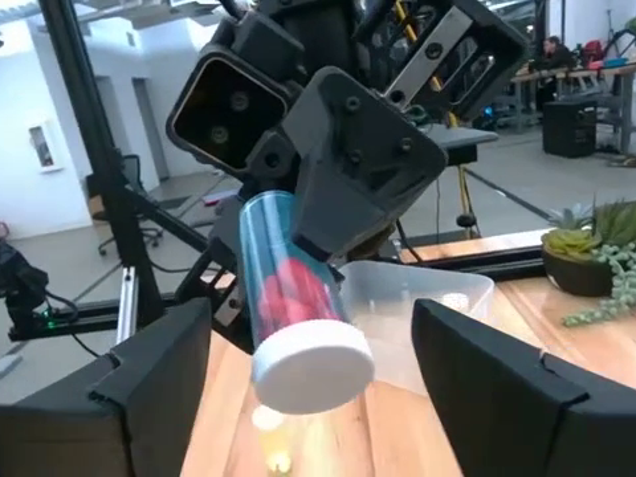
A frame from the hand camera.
Need to know the nearer one: the spot at (509, 158) or the spot at (396, 158). Answer: spot at (396, 158)
Need to know the nearer one: the spot at (569, 64) or the spot at (353, 159). Answer: spot at (353, 159)
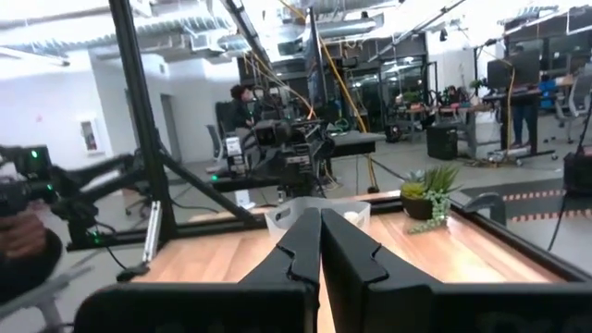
Need to know the nearer one: the spot at (353, 154) or the spot at (524, 265). Answer: spot at (524, 265)
Need to know the nearer one: the spot at (402, 123) or the spot at (169, 270). Answer: spot at (169, 270)
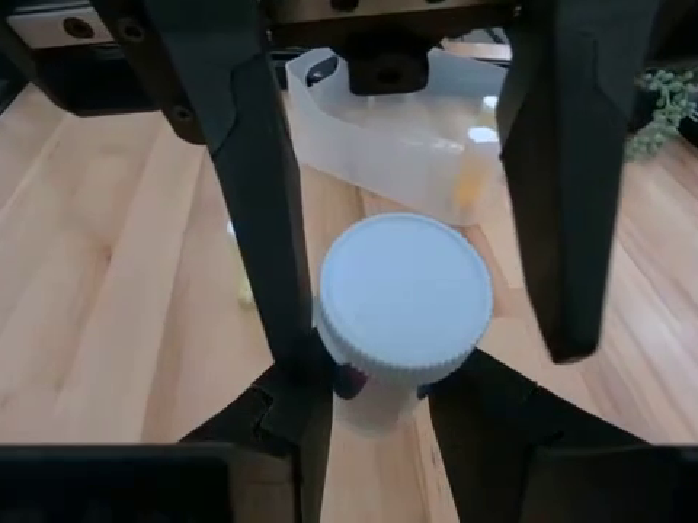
Need to know the nearer one: the spot at (250, 346) or the spot at (60, 205). Answer: spot at (250, 346)
Need to know the nearer one: the spot at (162, 429) or the spot at (515, 292). Answer: spot at (162, 429)
